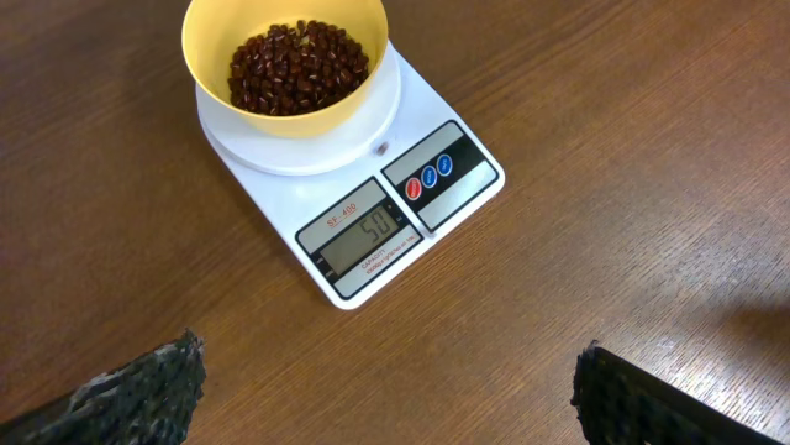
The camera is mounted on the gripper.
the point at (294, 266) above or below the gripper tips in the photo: Above
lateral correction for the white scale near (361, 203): Left
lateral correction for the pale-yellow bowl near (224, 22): Left
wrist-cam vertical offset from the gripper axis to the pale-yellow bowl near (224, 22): 3.0 inches up
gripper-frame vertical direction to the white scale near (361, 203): Down
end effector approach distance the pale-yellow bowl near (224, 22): 8.5 inches
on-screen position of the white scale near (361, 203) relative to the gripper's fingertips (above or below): Above
